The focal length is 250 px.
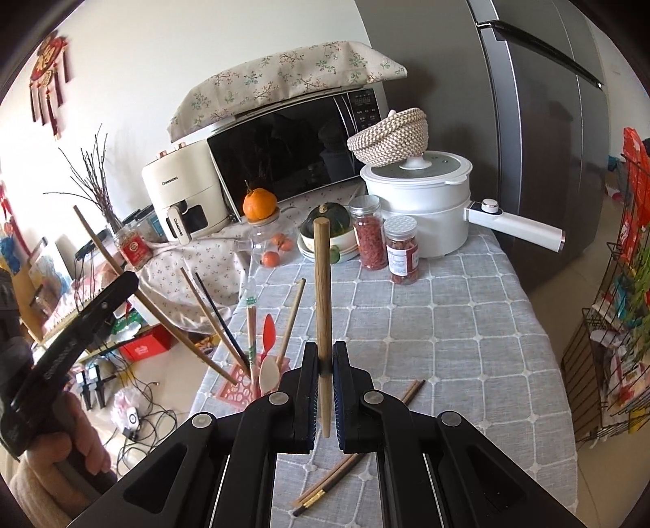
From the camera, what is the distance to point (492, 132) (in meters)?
0.397

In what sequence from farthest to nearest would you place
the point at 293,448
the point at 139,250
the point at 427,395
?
the point at 139,250
the point at 427,395
the point at 293,448

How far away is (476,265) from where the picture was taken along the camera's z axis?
1.440 feet

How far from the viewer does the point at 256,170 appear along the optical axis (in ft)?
1.866

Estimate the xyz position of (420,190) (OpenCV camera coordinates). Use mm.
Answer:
(160, -163, 384)

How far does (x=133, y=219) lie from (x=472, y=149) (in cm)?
108.1

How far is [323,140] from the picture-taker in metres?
0.565

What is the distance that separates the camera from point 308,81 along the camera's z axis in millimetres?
444

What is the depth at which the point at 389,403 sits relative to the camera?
74 millimetres

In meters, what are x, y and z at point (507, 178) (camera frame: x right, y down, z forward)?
(0.415, -0.247, 0.427)

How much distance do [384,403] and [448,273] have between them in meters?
0.434

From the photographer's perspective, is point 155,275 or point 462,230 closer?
point 462,230

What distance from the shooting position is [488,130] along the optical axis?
40.4cm

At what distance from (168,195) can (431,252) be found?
698 millimetres

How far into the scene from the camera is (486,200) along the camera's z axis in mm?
384

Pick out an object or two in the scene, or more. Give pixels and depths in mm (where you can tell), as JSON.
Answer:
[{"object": "jars", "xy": [402, 250], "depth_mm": 408}, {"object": "pink basket", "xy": [240, 386]}]

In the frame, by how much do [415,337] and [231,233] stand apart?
56.6cm

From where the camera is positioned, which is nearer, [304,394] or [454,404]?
[304,394]
